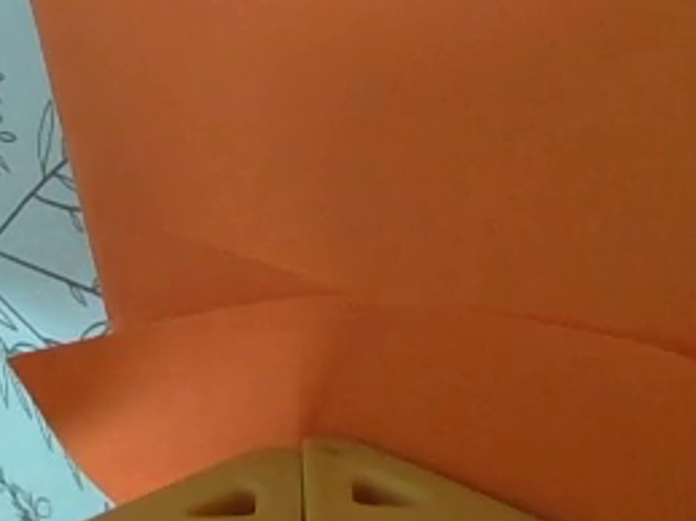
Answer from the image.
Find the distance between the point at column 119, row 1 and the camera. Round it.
Close to 9 cm.
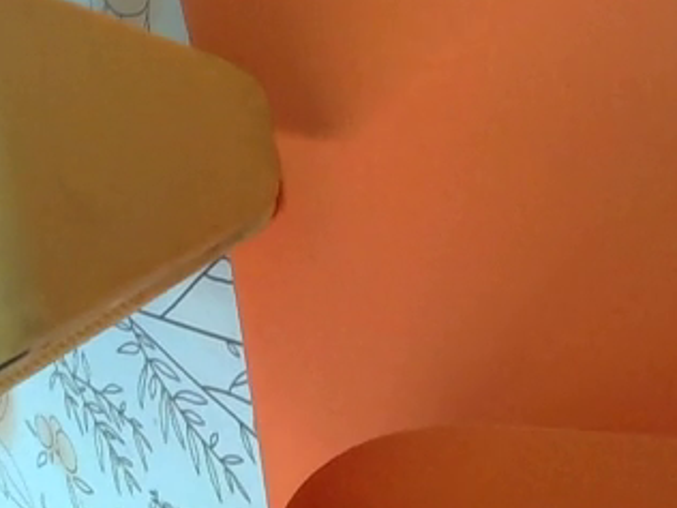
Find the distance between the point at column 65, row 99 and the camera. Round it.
Close to 7 cm.
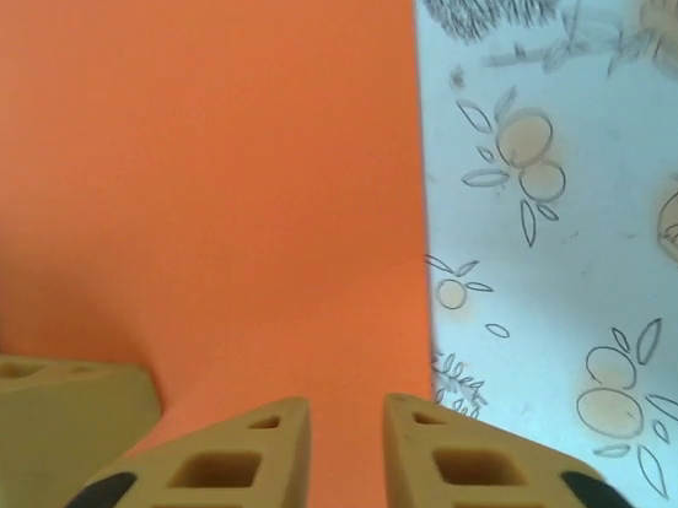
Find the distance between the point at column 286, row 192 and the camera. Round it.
Close to 12 cm.
